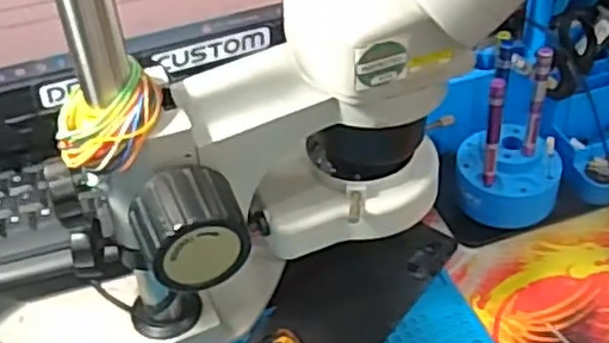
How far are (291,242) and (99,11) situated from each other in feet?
0.551

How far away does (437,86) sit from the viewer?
39.8cm

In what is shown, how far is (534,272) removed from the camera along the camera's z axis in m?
0.536

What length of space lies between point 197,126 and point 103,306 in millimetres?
168

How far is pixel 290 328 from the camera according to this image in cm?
49.8

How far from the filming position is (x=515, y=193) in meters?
0.532

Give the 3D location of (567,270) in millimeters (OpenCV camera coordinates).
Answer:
(187, 71, 537)

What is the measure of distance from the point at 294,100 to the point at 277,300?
0.581 ft

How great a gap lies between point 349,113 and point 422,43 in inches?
2.20

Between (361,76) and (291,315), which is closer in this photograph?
(361,76)

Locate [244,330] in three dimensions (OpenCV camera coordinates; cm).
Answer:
(-3.9, 10.4, 49.7)

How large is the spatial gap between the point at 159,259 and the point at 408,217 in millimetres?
164

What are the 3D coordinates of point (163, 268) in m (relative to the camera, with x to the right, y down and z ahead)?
(-0.065, 0.045, 0.357)

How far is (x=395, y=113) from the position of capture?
395mm

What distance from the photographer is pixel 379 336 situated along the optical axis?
1.632 ft

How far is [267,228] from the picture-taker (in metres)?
0.437

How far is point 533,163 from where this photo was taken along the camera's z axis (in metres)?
0.540

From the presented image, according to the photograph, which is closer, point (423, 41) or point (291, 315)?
point (423, 41)

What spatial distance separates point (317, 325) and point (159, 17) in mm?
223

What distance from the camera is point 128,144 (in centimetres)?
36.0
